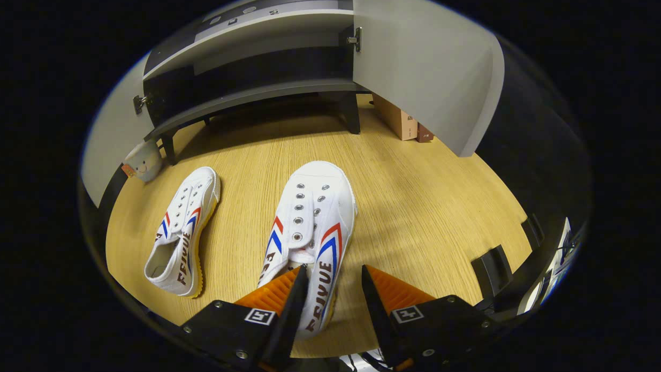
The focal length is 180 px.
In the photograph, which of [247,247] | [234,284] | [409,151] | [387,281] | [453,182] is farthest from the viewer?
[409,151]

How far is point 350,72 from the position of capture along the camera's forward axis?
28.8 centimetres

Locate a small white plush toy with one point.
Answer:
[143, 160]

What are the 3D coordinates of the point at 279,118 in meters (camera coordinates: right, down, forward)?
(-0.131, -0.198, 0.396)

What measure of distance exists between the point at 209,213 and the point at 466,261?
1.077ft

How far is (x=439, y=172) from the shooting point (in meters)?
0.24

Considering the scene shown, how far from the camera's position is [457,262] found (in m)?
0.13

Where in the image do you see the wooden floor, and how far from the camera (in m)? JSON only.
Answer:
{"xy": [416, 208], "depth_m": 0.192}

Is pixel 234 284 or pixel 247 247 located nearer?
pixel 234 284

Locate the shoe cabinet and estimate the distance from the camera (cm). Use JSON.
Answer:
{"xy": [255, 93], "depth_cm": 22.5}

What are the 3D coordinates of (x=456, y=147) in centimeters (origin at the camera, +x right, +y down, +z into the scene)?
(7.8, -2.8, 8.2)

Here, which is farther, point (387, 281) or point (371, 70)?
point (371, 70)

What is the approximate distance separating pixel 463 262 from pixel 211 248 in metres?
0.30

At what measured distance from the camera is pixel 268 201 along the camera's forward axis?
0.686ft

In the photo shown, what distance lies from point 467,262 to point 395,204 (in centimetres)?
12.8

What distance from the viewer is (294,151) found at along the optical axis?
11.16 inches

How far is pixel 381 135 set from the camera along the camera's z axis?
0.32 meters

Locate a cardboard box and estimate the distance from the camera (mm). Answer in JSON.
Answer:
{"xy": [400, 117], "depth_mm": 273}

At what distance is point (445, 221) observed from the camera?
17.4 cm

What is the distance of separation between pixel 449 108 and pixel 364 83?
0.539 ft

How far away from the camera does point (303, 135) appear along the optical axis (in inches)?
12.71
